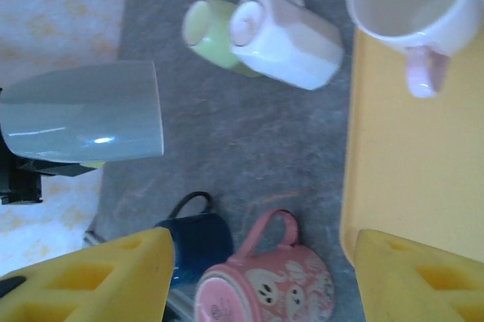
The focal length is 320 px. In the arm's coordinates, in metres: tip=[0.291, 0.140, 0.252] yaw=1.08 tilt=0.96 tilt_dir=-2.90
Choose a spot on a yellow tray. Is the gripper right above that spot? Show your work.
Yellow tray: at (433, 176)
Spot straight below the gripper: (460, 208)
Gap right in the image ≈ -0.018 m
Gap up in the image ≈ 0.027 m
Image right, in the arm's axes = (cos(yaw), sin(yaw)) = (cos(1.08), sin(1.08)) = (0.471, 0.882)
Image up, in the arm's axes = (-sin(yaw), cos(yaw)) = (-0.882, 0.471)
Move = gap right × image right + gap up × image up = -0.018 × (0.471, 0.882) + 0.027 × (-0.882, 0.471) = (-0.032, -0.003) m
Target = tip + move = (0.291, 0.140) + (-0.032, -0.003) = (0.259, 0.137) m
Length of the move = √((-0.032)² + (-0.003)²) = 0.032 m
Lined up (within 0.02 m)? 0.032 ≥ 0.02, so no
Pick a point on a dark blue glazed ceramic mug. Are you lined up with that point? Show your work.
Dark blue glazed ceramic mug: at (201, 236)
Spot straight below the gripper: (460, 208)
Gap right in the image ≈ -0.288 m
Gap up in the image ≈ -0.043 m
Image right, in the arm's axes = (cos(yaw), sin(yaw)) = (cos(1.08), sin(1.08)) = (0.471, 0.882)
Image up, in the arm's axes = (-sin(yaw), cos(yaw)) = (-0.882, 0.471)
Move = gap right × image right + gap up × image up = -0.288 × (0.471, 0.882) + (-0.043) × (-0.882, 0.471) = (-0.098, -0.274) m
Target = tip + move = (0.291, 0.140) + (-0.098, -0.274) = (0.193, -0.134) m
Length of the move = √((-0.098)² + (-0.274)²) = 0.291 m
Lined up (within 0.02 m)? 0.291 ≥ 0.02, so no
